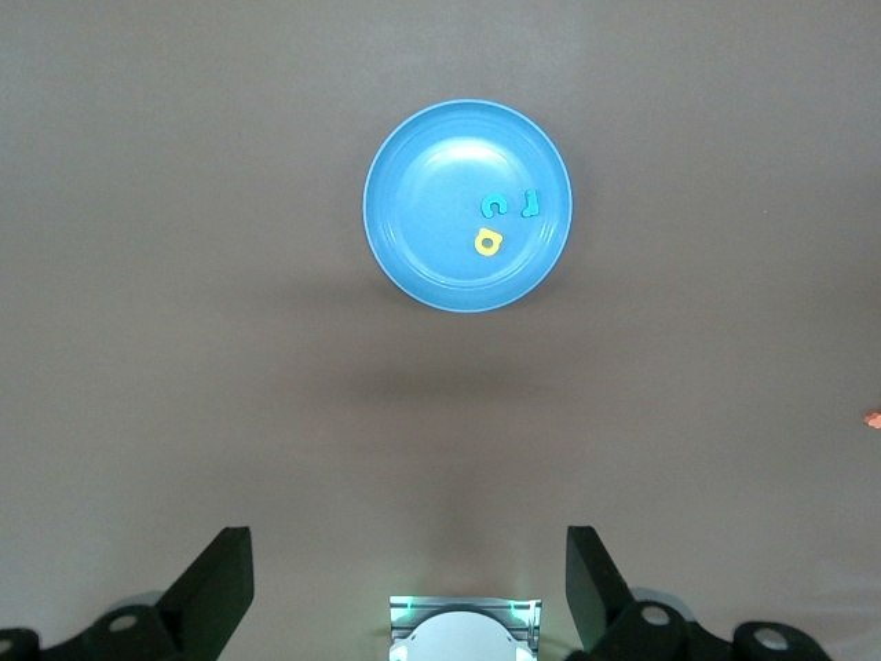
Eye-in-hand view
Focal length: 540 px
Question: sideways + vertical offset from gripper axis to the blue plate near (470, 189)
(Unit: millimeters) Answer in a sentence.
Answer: It's 34 mm right and 173 mm up.

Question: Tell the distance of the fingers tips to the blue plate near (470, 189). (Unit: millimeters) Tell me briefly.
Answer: About 409 mm straight-line.

